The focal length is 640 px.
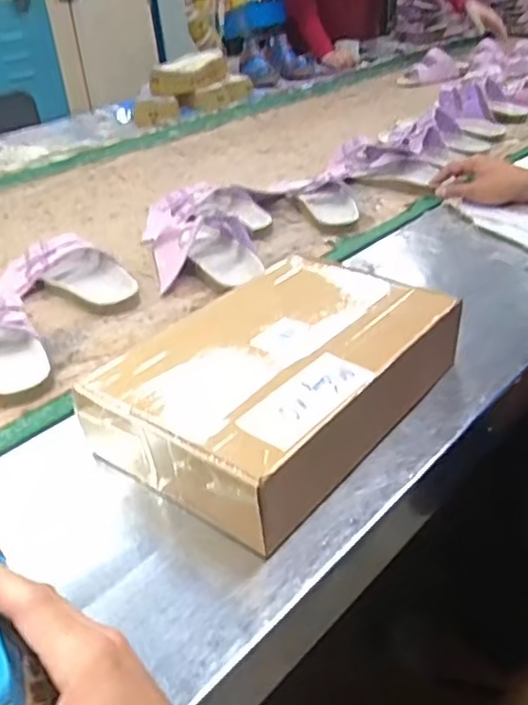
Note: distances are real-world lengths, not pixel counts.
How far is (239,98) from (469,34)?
121.3 cm

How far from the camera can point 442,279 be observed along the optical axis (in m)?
0.816

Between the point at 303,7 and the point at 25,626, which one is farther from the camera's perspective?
the point at 303,7

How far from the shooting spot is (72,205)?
1.130 metres

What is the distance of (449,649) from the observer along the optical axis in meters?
1.039

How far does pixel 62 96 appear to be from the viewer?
1696mm

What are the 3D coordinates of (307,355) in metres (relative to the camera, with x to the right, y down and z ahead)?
(0.036, 0.002, 0.528)

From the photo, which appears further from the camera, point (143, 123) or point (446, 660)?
point (143, 123)

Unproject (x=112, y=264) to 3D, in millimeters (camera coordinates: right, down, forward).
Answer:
(-200, -116, 851)

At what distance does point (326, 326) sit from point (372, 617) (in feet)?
2.348

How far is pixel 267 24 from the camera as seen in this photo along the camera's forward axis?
6.911 ft

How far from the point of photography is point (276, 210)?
1.072m

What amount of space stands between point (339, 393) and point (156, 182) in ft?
2.777

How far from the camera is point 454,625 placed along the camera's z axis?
1034 mm

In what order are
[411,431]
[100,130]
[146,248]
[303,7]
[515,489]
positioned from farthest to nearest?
[303,7]
[100,130]
[146,248]
[515,489]
[411,431]

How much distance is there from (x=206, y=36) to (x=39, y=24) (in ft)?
2.522

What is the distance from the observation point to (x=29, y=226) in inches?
41.69

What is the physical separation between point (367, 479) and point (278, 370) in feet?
0.371

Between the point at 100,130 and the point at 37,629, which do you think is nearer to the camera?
the point at 37,629

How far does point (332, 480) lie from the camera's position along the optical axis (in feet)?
1.622

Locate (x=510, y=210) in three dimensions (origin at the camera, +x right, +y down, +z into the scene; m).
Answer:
(0.385, -0.220, 0.985)

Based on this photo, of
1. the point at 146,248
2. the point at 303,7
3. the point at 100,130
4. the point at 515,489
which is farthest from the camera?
the point at 303,7

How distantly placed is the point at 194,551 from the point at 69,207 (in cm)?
81.5
